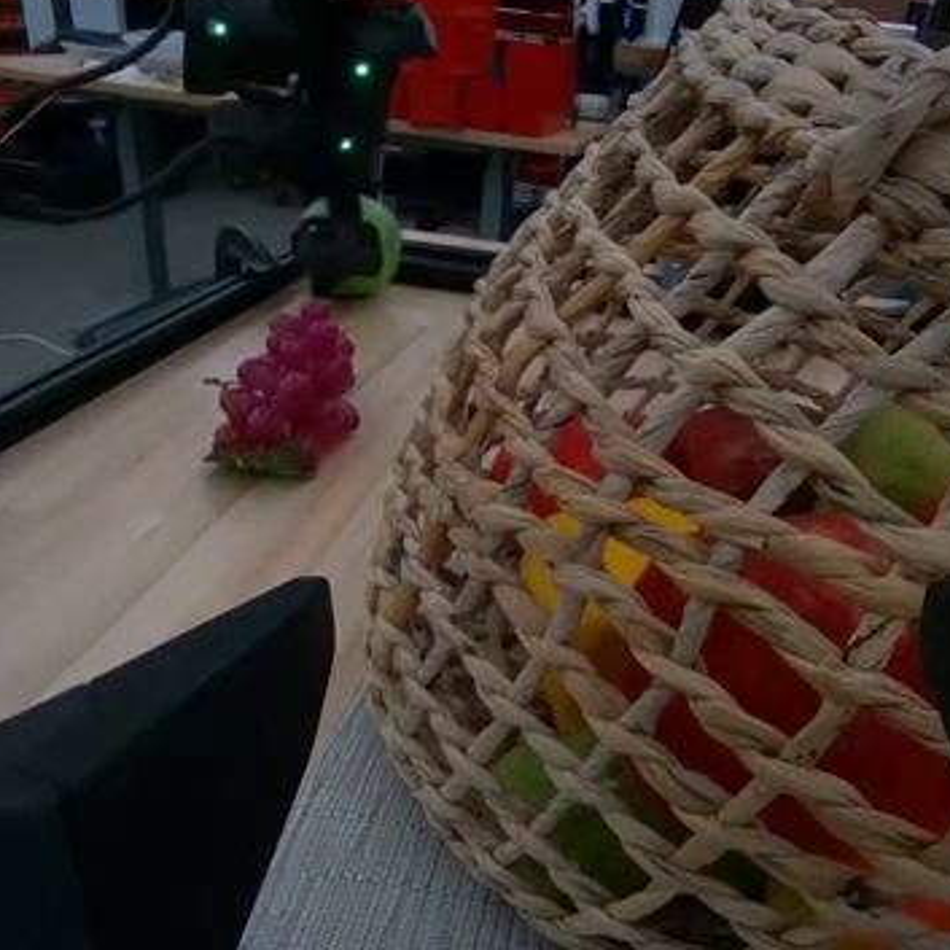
how far should the hand go to the side and up or down to be in front of the tan wicker basket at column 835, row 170
No need to be exact.
right 1 in; up 2 in
